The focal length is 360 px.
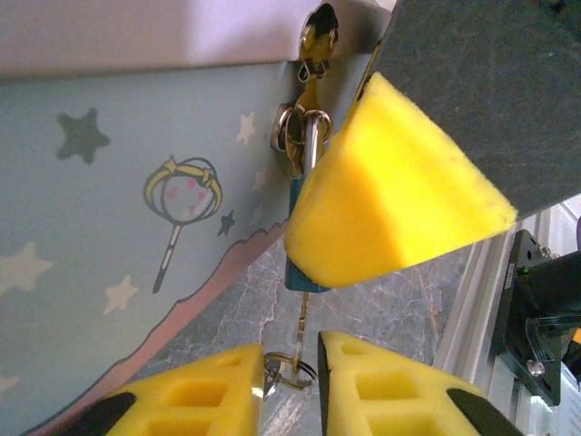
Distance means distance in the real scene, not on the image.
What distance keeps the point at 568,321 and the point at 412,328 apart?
17.0 centimetres

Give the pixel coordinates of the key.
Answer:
[292, 363]

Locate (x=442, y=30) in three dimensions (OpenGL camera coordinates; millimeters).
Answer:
(27, 33, -61)

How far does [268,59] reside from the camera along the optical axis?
0.069m

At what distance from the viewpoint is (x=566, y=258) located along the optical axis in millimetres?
320

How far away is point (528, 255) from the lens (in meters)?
0.394

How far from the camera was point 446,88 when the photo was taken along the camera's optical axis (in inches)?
2.39

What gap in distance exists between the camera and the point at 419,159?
0.060 metres

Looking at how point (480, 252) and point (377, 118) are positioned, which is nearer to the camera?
point (377, 118)

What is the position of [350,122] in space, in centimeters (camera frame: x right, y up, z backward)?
(1.1, 1.7, -6.3)

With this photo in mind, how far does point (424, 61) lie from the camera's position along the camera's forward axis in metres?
0.061

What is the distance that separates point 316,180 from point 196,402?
1.93 inches

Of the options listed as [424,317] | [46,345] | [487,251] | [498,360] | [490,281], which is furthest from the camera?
[487,251]

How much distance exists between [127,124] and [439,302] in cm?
28.1

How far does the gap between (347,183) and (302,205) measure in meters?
0.010

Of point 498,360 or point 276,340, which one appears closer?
point 276,340

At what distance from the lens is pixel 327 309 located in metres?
0.215

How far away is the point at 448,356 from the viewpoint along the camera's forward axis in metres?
0.256
